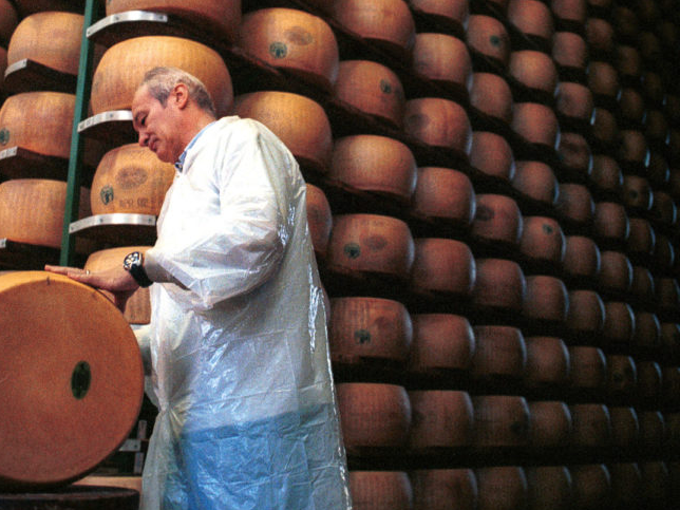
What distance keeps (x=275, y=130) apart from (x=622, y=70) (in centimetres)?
325

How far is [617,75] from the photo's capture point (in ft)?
15.6

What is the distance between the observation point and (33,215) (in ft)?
8.05

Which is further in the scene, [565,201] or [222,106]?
[565,201]

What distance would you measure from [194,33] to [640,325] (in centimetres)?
323

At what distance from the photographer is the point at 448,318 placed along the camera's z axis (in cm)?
305

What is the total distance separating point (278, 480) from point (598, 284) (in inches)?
132

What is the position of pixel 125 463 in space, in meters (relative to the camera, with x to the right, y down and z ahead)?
(-0.56, 0.54, 2.05)

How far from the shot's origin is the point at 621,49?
495 centimetres

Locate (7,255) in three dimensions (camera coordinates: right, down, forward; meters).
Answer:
(-1.09, 0.00, 2.59)

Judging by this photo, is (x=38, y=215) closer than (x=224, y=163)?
No

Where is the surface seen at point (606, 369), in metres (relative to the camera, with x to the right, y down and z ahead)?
(1.39, 0.60, 4.05)

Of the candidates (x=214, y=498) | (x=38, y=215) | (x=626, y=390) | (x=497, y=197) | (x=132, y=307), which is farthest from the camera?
(x=626, y=390)

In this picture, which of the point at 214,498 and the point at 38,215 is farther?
the point at 38,215

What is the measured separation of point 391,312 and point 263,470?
1508 millimetres

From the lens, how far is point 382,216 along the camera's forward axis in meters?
2.82

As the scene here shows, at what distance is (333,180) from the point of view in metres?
2.74

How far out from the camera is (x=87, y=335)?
3.93ft

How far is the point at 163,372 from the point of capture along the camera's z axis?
140cm

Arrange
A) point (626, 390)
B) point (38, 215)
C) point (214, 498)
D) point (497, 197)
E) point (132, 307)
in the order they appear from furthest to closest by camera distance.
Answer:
point (626, 390) → point (497, 197) → point (38, 215) → point (132, 307) → point (214, 498)

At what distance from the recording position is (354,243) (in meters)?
2.76

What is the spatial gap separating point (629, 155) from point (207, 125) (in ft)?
12.3

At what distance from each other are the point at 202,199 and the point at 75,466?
0.51 m
